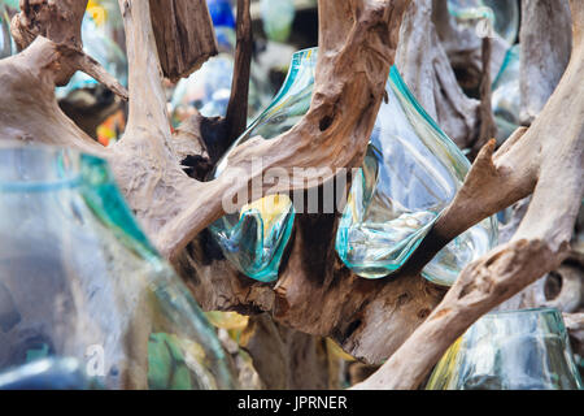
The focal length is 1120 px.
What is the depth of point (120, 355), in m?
0.998
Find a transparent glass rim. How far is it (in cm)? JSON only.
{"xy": [522, 312], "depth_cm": 118.1}
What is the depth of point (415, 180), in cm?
135.3
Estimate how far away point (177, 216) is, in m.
1.268
